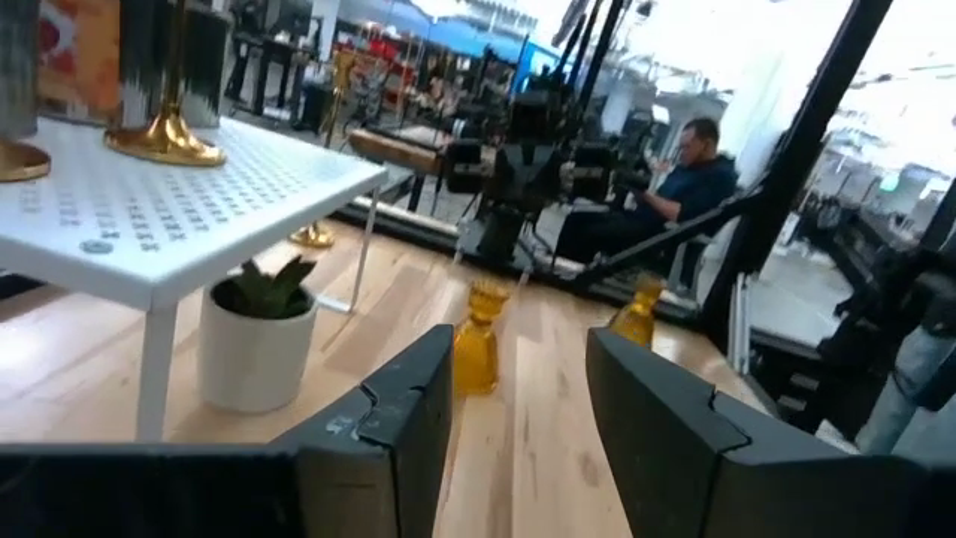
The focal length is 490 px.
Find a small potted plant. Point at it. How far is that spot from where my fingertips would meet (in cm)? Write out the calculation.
Where the fingertips would meet: at (527, 358), depth ≈ 11.0 cm
Small potted plant: at (257, 320), depth ≈ 32.1 cm
Ahead = object depth - fingertip depth = 32.1 - 11.0 = 21.1 cm
Right of the fingertips ≈ -16.0 cm
Down from the fingertips ≈ 1.2 cm
Straight-line distance = √(ahead² + right² + down²) = √(21.1² + (-16.0)² + 1.2²) = 26.5 cm
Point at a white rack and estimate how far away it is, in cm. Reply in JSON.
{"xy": [127, 229], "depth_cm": 20.7}
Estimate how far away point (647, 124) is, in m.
3.540
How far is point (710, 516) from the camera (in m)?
0.060
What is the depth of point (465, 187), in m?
0.582
